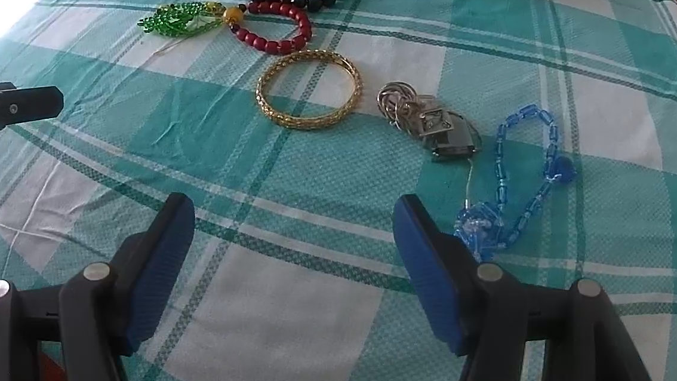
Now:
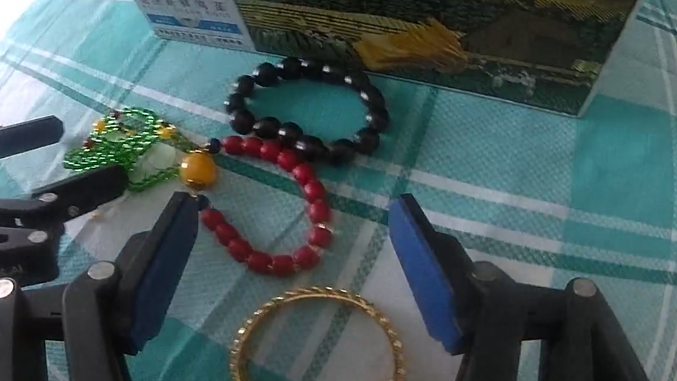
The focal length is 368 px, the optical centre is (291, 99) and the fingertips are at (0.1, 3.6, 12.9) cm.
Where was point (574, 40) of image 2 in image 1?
out of view
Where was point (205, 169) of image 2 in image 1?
[237, 14]
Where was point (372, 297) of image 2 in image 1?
[339, 53]
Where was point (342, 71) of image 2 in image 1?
out of view
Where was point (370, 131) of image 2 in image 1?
out of view
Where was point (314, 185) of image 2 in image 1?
[300, 15]
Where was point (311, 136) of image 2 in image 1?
out of view
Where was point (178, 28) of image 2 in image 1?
out of view
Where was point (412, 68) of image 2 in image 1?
out of view
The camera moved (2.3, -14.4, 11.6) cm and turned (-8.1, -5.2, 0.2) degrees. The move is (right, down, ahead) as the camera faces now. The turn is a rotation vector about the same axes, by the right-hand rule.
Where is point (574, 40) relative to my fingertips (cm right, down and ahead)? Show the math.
Match in image 1: out of view, so can't triangulate
Depth: about 11.4 cm
Right of the camera: about 11.3 cm
Down from the camera: about -2.4 cm
Offset = (right, down, depth) - fingertips = (11.3, -2.4, 11.4) - (0.1, 3.6, 12.9) = (11.2, -6.0, -1.5) cm
Between the fingers? no
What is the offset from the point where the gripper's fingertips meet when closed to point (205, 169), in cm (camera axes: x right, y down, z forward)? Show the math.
Match in image 1: (237, 14)
Lens distortion: small
Without the rotation = (237, 14) rotated by (8.1, 5.2, -0.2) degrees = (269, -42)
Disparity in y = -42 - 169 = -211 px
Pixels from centre = -42 - 99 = -141 px
Depth = (focal length * move down - pixels from centre * move ahead) / disparity = (368 * (-14.4) - (-141) * 11.6) / (-211) = (-5299.2 - (-1635.6)) / (-211) = -3663.6 / (-211) = 17.4 cm
Right of the camera: about -4.2 cm
Down from the camera: about 3.4 cm
Offset = (right, down, depth) - fingertips = (-4.2, 3.4, 17.4) - (0.1, 3.6, 12.9) = (-4.3, -0.2, 4.5) cm
Between the fingers? no
